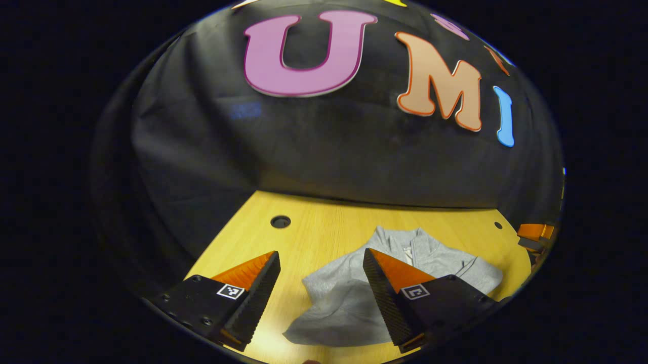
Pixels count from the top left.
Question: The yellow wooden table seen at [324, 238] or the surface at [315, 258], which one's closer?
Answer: the surface at [315, 258]

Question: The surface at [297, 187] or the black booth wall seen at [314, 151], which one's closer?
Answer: the black booth wall seen at [314, 151]

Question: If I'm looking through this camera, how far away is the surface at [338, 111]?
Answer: about 31.5 centimetres

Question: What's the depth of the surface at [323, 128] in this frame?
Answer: about 33.9 centimetres

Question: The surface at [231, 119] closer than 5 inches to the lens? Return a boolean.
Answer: false

